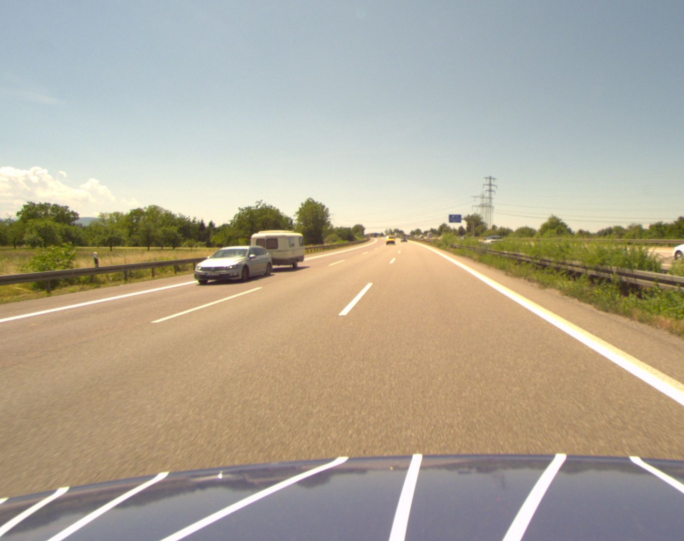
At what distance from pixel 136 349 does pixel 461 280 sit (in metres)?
10.5

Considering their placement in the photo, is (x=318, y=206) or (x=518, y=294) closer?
(x=518, y=294)

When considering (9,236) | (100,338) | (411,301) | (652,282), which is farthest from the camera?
(9,236)

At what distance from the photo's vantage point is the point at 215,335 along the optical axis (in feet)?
27.5

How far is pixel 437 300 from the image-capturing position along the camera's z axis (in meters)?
10.6

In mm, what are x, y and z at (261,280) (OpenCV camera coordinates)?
(-3156, 383, 19000)

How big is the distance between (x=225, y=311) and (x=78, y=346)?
335cm

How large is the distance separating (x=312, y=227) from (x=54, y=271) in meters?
56.6

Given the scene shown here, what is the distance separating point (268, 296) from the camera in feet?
44.1

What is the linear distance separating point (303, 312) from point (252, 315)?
111 centimetres

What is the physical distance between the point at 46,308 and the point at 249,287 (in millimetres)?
5624

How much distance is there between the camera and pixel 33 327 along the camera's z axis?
10.7 m

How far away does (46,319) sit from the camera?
38.9 ft

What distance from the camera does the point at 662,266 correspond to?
8124mm

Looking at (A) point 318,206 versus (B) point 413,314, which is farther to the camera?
(A) point 318,206

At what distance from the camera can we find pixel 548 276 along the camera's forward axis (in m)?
12.5

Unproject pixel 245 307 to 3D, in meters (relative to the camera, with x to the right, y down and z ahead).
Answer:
(-2.25, 0.91, 11.35)

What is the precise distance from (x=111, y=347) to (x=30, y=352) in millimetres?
1243

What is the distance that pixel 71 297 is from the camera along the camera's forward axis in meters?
16.4

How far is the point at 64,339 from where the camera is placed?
897 cm

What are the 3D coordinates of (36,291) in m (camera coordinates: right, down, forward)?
(-11.44, 0.73, 18.95)

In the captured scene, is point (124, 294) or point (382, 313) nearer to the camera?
point (382, 313)

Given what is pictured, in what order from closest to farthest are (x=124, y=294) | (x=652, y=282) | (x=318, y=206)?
(x=652, y=282) < (x=124, y=294) < (x=318, y=206)
